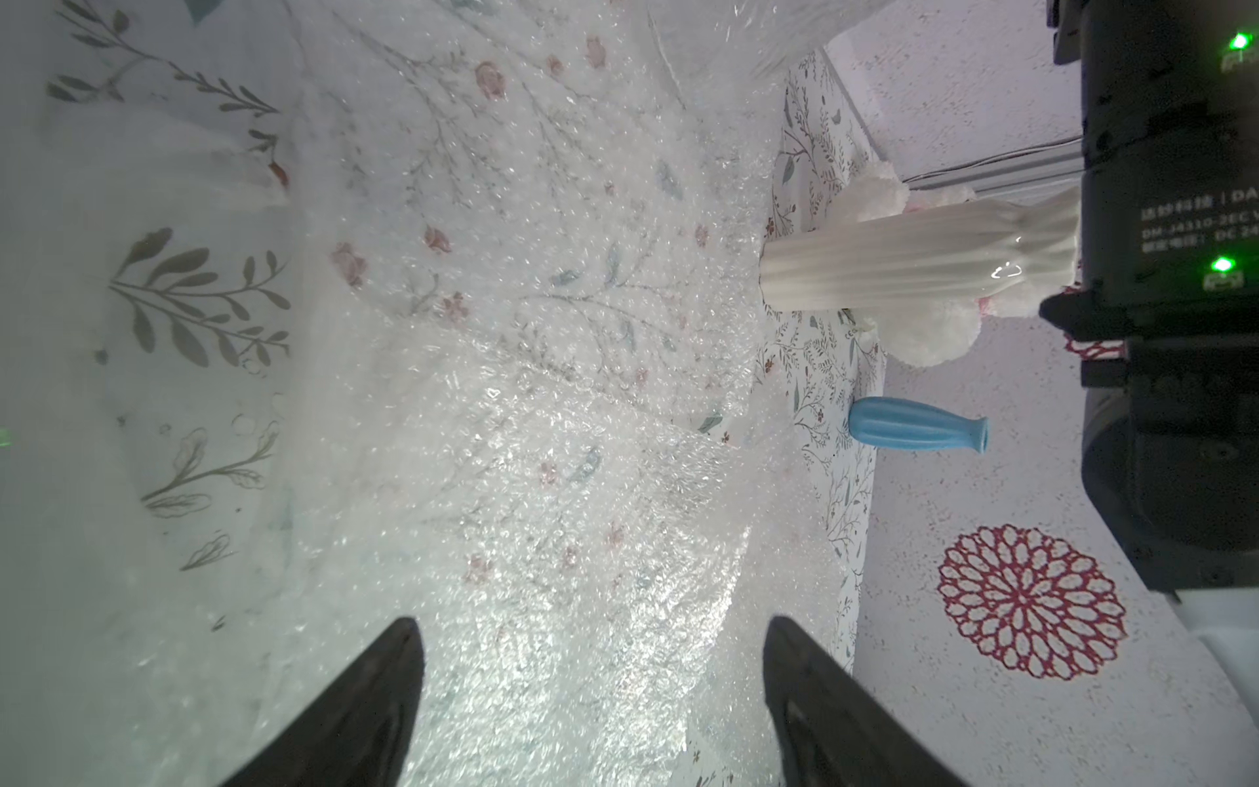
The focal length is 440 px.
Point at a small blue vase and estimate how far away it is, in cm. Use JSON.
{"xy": [902, 424], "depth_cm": 50.5}
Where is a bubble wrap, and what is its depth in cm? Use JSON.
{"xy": [496, 504], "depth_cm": 20.3}
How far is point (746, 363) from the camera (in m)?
0.340
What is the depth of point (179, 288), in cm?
12.8
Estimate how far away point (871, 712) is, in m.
0.066
